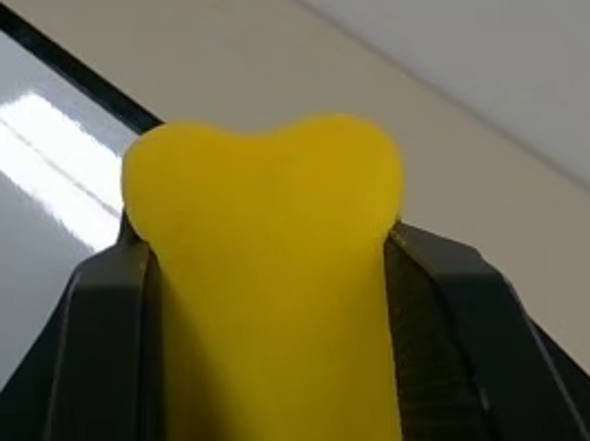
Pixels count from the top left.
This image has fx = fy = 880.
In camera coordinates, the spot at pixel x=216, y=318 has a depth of 95 millimetres.
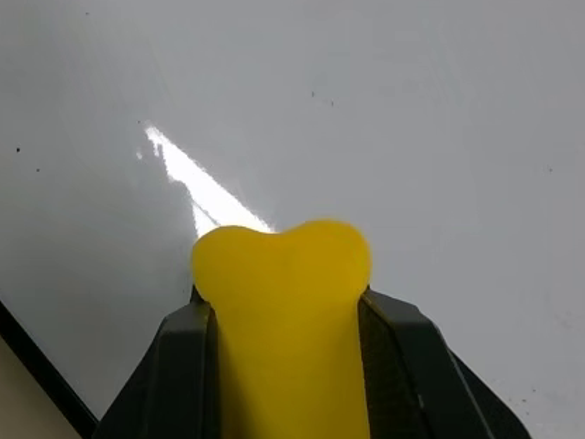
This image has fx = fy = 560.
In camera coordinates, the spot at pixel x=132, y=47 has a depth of 142 millimetres.
